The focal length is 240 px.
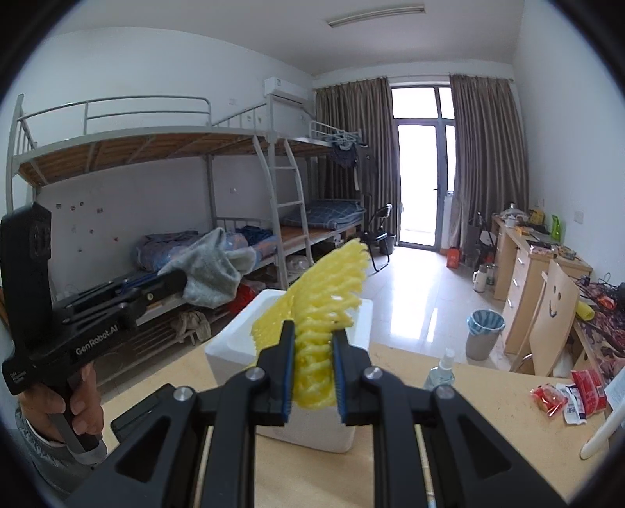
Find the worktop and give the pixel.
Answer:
(501,404)

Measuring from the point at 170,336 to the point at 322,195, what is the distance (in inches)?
129.15

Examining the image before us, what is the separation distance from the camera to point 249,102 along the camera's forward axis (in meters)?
2.52

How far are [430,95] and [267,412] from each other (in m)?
4.05

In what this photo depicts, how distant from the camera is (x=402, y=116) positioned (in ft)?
9.74

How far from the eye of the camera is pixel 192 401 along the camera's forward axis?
0.192 ft

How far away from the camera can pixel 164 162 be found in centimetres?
187.8

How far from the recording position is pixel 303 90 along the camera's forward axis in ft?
10.20

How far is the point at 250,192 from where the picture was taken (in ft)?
9.53

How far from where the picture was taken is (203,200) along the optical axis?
2.36 meters

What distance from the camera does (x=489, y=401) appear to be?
28.0cm

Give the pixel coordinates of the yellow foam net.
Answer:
(320, 312)

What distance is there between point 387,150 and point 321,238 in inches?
71.21

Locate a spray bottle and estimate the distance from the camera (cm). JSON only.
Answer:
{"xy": [441, 371], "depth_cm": 27.0}

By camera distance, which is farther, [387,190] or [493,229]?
[387,190]

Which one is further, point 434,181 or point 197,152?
point 434,181

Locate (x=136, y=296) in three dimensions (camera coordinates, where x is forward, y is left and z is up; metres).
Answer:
(0.135, 0.126, -0.022)

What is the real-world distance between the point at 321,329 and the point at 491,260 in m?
2.91

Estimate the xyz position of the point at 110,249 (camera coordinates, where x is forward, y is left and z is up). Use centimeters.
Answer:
(157.4, 181.5, 14.5)
